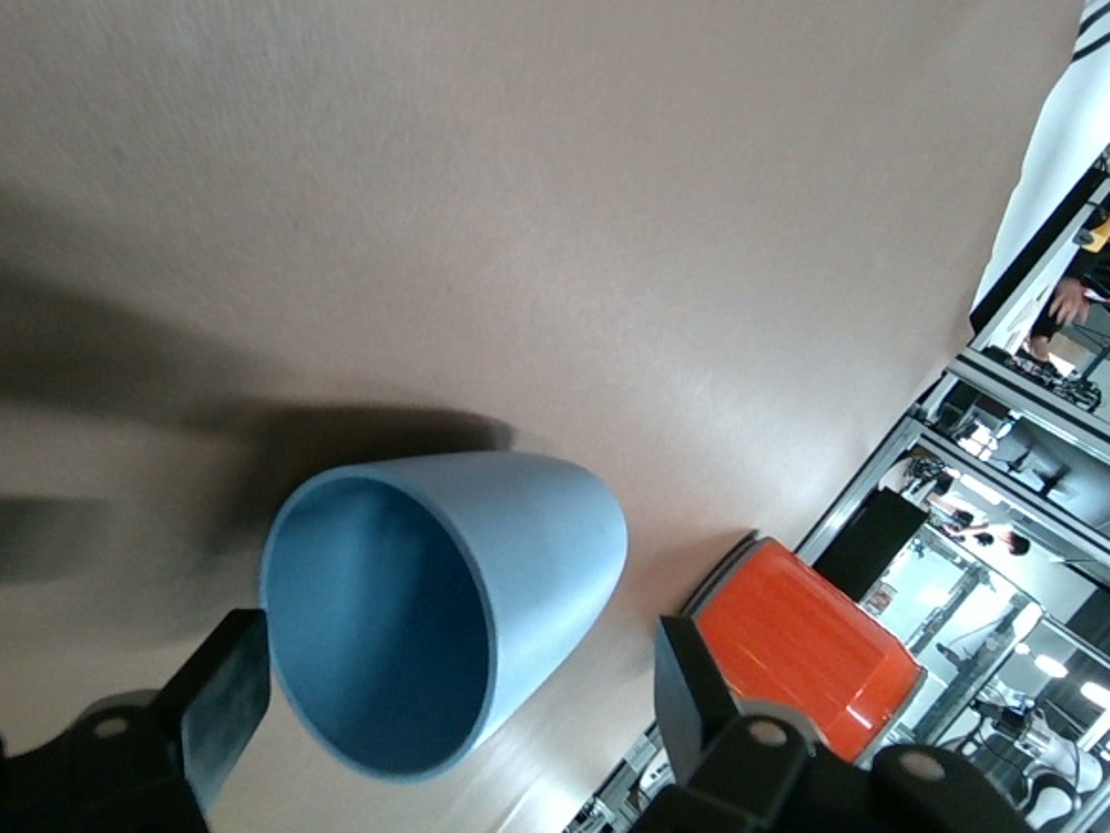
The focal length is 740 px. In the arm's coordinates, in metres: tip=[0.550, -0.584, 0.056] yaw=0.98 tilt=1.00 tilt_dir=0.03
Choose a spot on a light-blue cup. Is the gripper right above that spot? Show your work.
Light-blue cup: at (433, 585)
Going straight down, the gripper lands at: (315, 501)
Gap right in the picture ≈ 0.022 m
Gap up in the picture ≈ -0.055 m
Picture right, in the arm's axes = (cos(yaw), sin(yaw)) = (cos(0.98), sin(0.98)) = (0.557, 0.830)
Picture up, in the arm's axes = (-sin(yaw), cos(yaw)) = (-0.830, 0.557)
Move = gap right × picture right + gap up × picture up = 0.022 × (0.557, 0.830) + (-0.055) × (-0.830, 0.557) = (0.058, -0.012) m
Goal = tip + move = (0.550, -0.584) + (0.058, -0.012) = (0.608, -0.596) m
Length of the move = √(0.058² + (-0.012)²) = 0.059 m
Lined up (within 0.02 m)? 0.059 ≥ 0.02, so no
